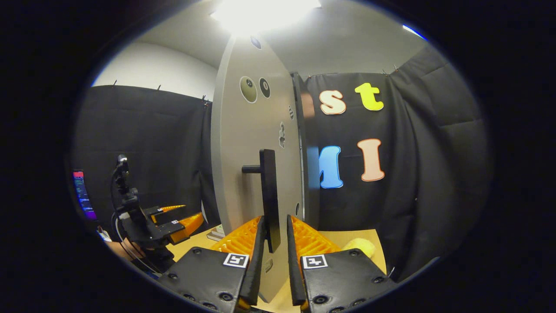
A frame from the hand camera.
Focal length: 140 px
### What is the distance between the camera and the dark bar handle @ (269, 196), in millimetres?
136

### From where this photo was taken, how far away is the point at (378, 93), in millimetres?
716

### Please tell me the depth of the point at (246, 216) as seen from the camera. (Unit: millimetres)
147

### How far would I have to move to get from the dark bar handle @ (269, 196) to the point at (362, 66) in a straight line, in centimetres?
136.8

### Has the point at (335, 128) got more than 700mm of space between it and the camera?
Yes.

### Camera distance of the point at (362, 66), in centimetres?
77.5

